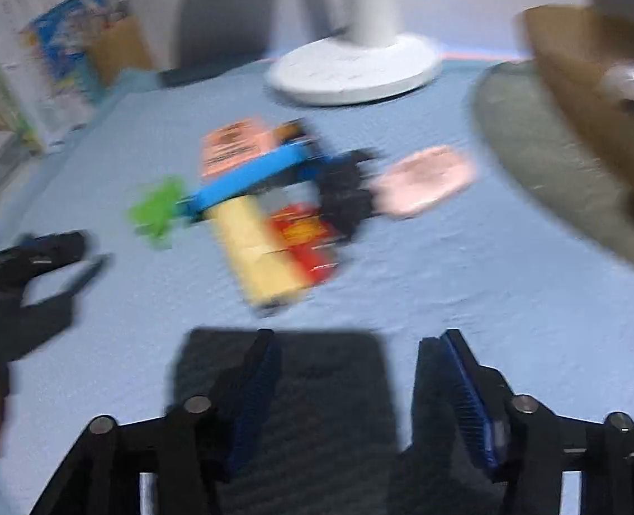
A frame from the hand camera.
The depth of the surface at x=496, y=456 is 5.9 cm.
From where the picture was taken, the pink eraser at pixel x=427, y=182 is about 16.8 cm away.
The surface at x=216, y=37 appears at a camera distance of 40.2 cm.
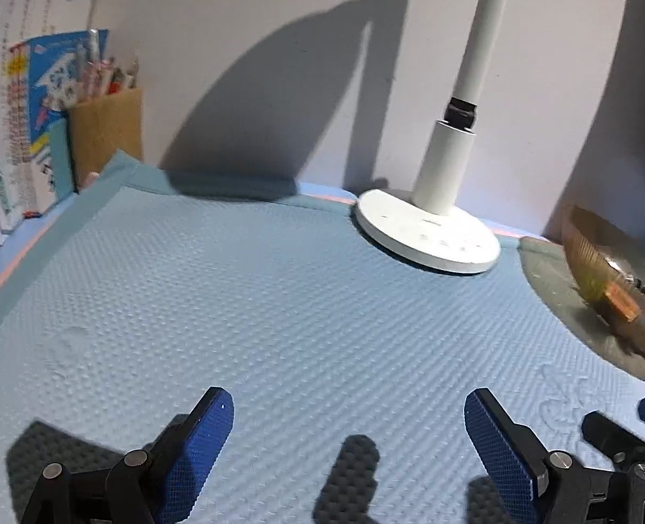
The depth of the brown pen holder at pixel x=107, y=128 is 28.4 cm.
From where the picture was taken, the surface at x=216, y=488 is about 10.8 cm away.
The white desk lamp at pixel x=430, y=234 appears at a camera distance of 29.7 cm.
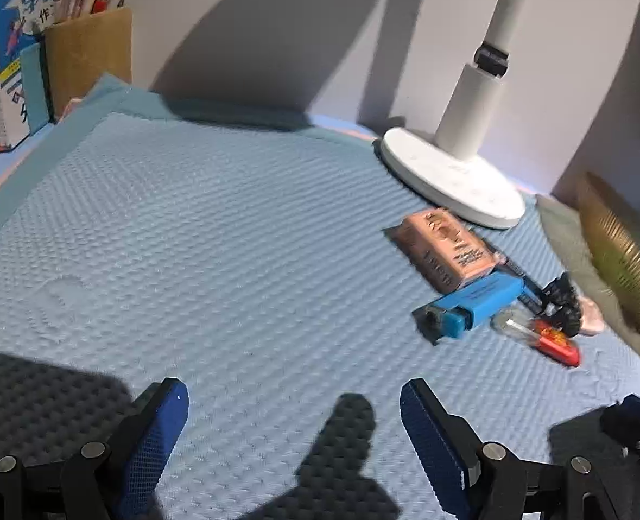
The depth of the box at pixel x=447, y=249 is 18.7 cm.
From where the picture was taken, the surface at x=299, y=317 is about 15.0 cm away.
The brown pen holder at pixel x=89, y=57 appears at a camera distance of 21.5 cm.
